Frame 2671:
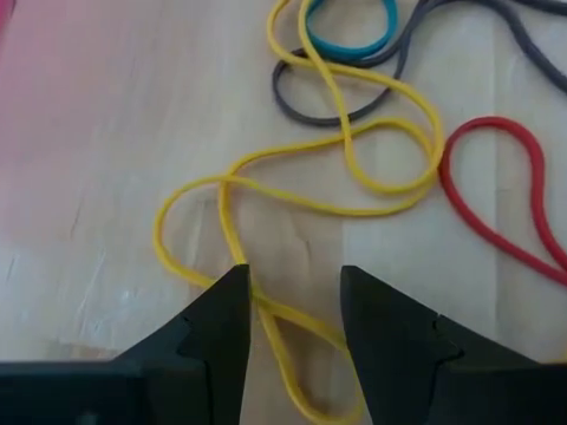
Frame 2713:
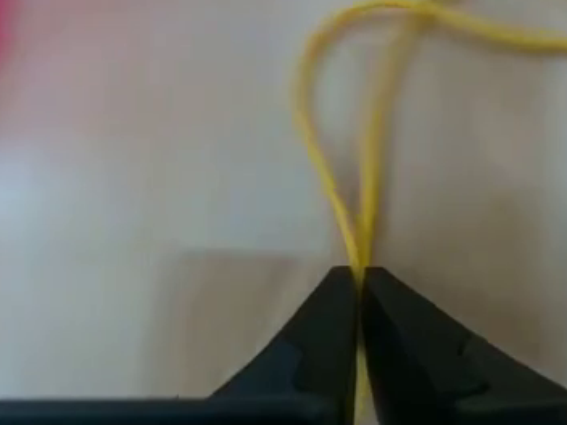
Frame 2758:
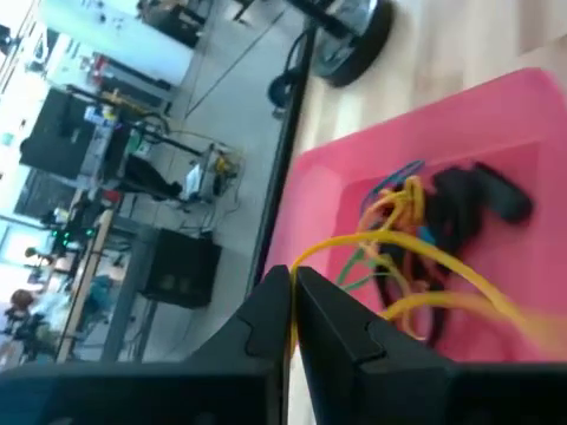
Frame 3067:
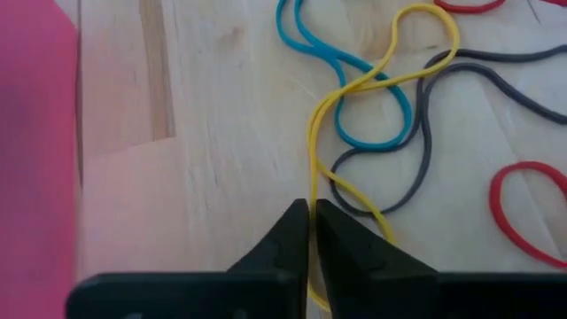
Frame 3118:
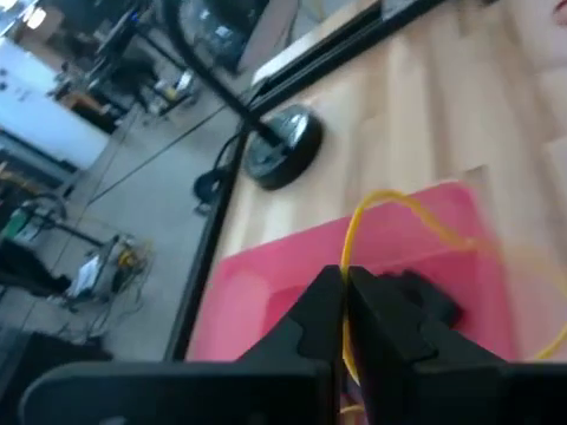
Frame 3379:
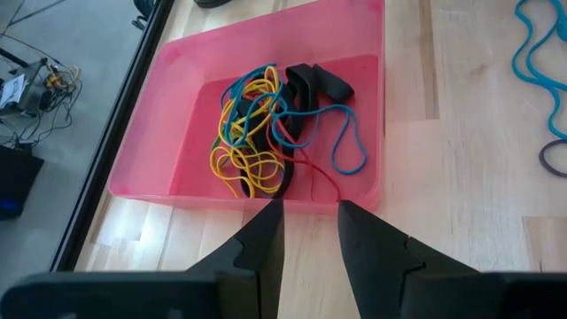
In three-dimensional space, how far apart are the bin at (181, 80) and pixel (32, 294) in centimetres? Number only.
35.9
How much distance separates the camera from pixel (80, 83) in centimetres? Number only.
240.5
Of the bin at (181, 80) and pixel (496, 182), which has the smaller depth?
pixel (496, 182)
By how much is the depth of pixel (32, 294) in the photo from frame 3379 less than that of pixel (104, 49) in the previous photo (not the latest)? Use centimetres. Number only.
370.6
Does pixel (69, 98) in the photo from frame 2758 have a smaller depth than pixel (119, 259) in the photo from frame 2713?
no
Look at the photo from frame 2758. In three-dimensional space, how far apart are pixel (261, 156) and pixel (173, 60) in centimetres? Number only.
333.2
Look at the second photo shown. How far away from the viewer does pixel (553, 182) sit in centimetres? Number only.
10.0
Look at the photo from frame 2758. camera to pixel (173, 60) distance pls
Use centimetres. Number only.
528.5
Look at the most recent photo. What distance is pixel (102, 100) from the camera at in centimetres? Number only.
216.8
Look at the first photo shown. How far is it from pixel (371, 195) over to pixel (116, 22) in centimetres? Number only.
10.9
